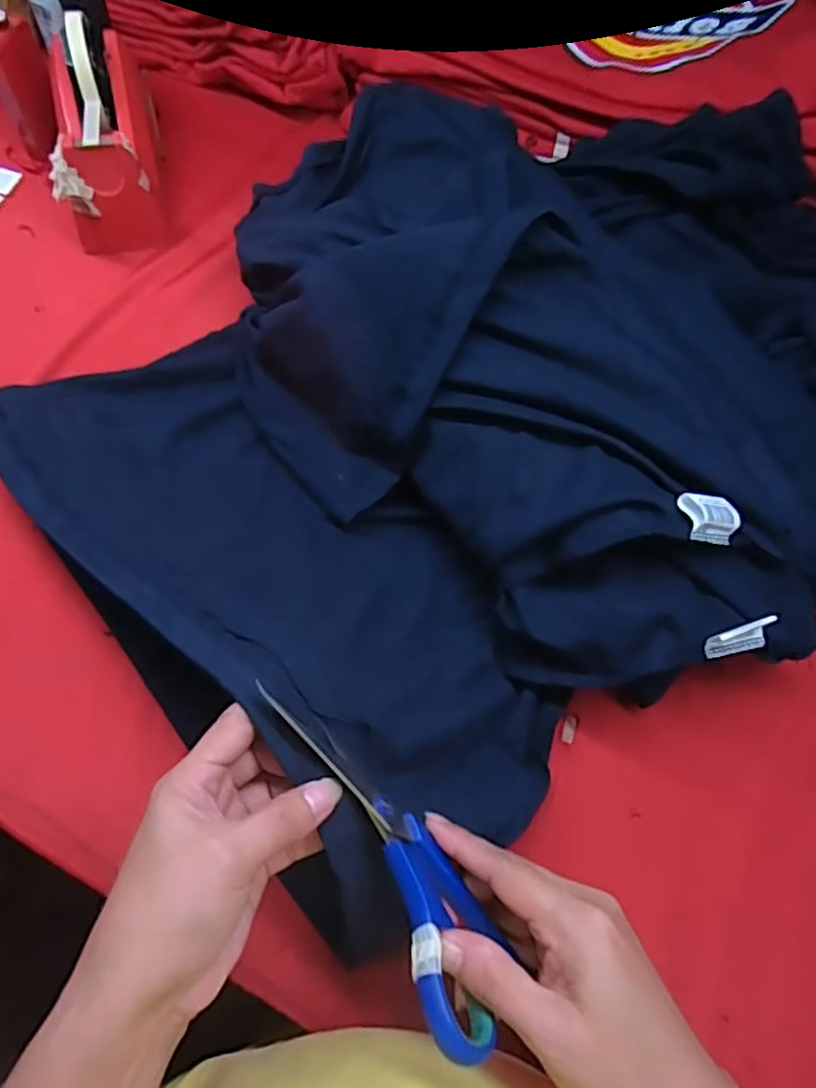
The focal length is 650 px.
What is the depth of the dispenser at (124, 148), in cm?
56.9
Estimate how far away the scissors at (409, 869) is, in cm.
28.0
